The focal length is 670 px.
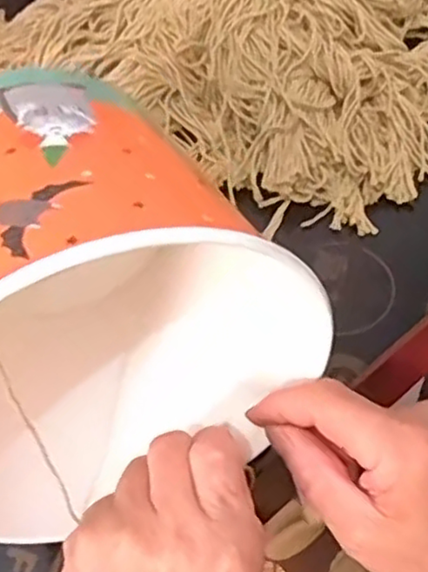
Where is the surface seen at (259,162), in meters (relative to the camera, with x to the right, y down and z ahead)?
(0.029, -0.071, 0.411)

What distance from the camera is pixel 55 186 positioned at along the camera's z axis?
0.228m

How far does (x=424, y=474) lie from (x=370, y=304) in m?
0.141

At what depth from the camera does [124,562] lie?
9.69 inches

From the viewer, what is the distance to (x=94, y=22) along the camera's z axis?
1.550ft

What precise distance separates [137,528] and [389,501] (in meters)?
0.098

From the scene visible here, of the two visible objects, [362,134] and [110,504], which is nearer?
[110,504]

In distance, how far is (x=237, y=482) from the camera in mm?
256

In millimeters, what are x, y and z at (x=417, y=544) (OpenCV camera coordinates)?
(80, 102, 249)

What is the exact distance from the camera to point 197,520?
24.6cm

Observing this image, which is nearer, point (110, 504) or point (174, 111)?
point (110, 504)

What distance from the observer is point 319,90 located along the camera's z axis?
1.339ft

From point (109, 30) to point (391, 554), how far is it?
14.76 inches

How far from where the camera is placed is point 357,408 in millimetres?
262

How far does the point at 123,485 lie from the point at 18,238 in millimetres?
116

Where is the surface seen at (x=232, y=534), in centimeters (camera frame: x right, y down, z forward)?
(0.7, 9.5, 24.6)

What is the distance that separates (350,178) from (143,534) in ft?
0.811

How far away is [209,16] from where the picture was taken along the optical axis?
0.441 m

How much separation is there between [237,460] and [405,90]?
27.4 centimetres

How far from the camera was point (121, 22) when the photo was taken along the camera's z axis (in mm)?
471
